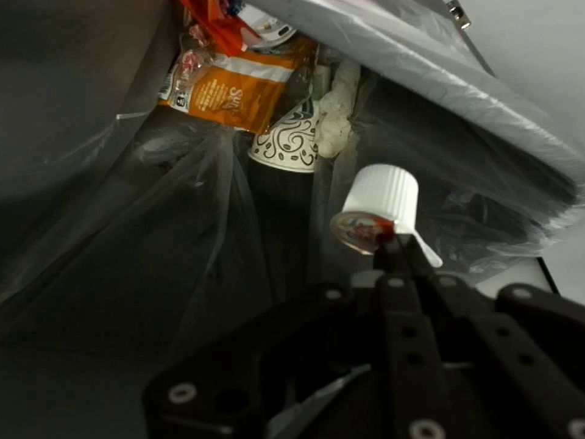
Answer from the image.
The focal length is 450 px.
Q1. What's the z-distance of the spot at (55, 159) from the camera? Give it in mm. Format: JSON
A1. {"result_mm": 308}

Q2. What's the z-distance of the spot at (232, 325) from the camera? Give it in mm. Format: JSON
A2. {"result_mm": 460}

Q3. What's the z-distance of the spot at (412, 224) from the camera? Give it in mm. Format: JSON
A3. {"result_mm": 169}

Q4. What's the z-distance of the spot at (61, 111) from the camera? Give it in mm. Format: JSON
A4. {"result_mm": 282}

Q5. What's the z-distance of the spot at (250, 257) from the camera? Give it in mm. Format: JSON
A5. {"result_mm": 474}

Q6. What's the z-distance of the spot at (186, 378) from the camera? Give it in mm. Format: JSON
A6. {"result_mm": 89}

